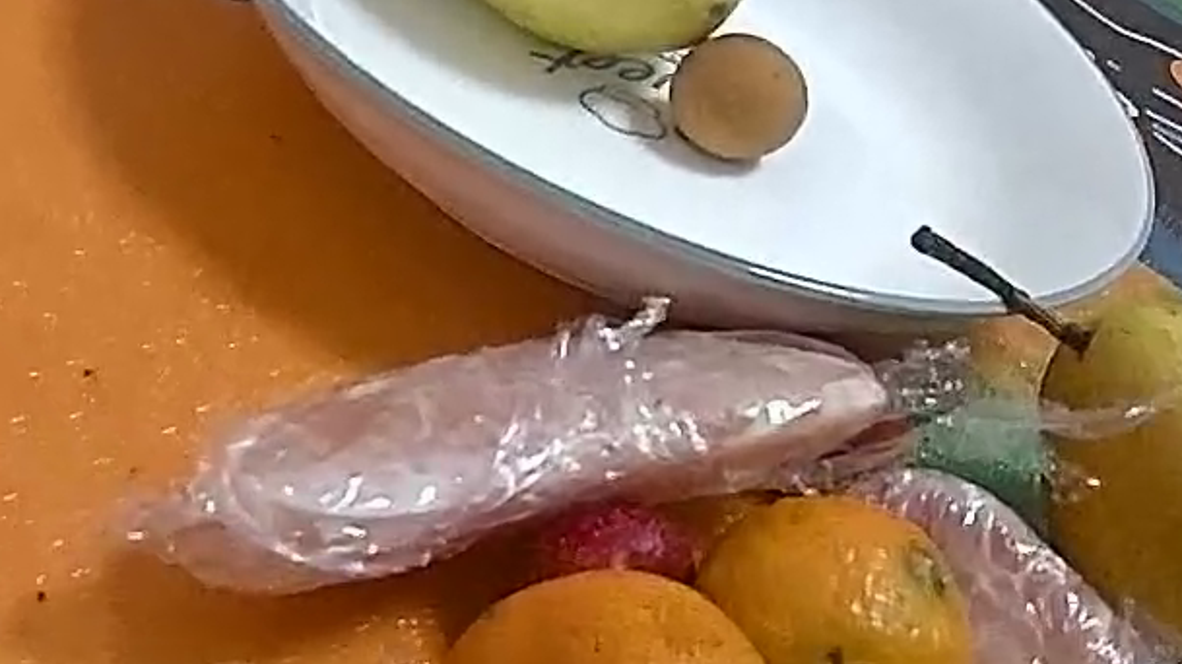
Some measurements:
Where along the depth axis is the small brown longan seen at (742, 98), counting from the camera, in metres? It's 0.282 metres away.
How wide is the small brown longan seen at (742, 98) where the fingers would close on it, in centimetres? About 2.8 centimetres across.
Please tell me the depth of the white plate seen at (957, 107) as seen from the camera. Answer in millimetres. The camera is 325 millimetres from the white plate seen at (957, 107).
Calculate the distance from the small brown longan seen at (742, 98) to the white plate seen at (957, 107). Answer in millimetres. Best guess: 72 millimetres.
